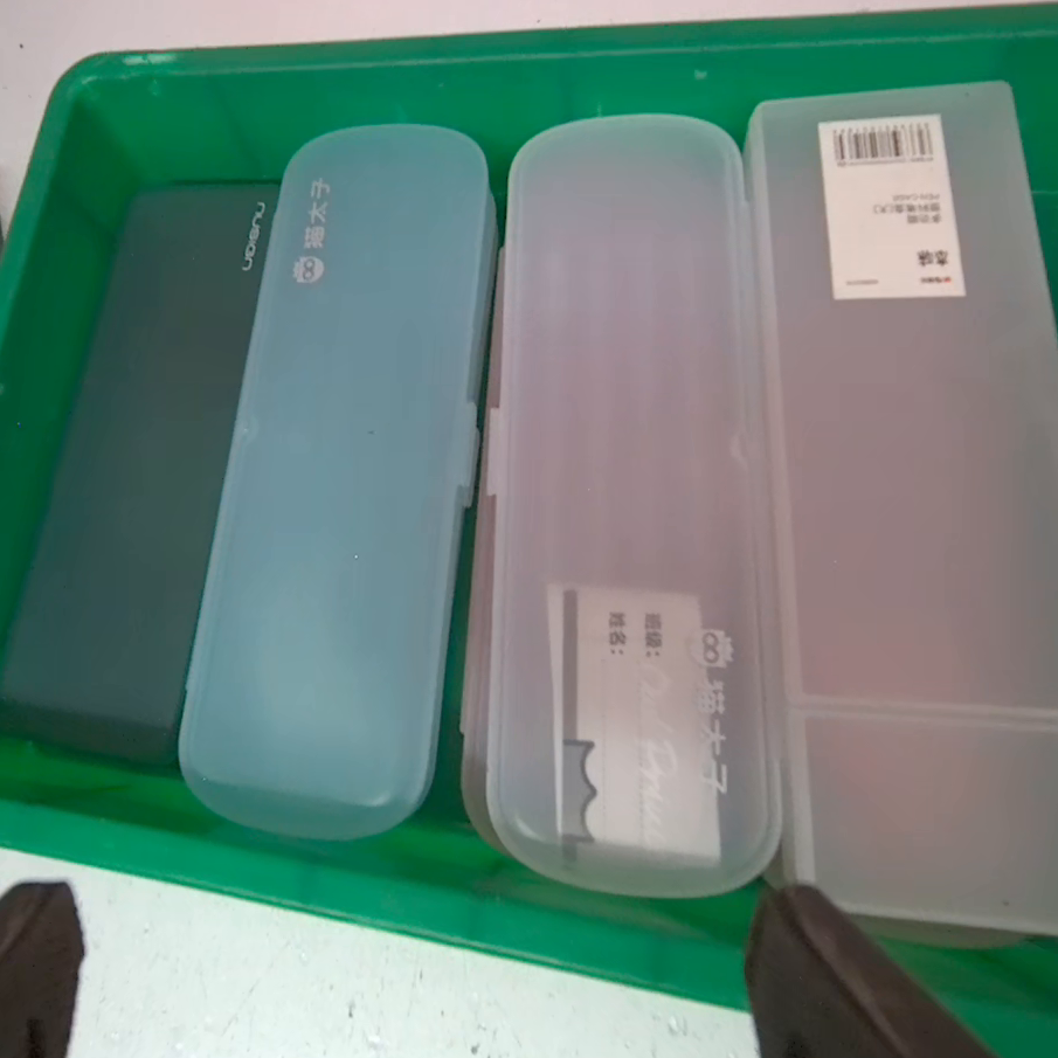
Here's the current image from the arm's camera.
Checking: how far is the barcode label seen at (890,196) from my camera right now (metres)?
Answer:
about 0.231 metres
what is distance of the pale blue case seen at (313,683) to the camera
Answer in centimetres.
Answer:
about 22.9 centimetres
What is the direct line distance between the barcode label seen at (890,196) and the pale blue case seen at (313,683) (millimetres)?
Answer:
about 215 millimetres
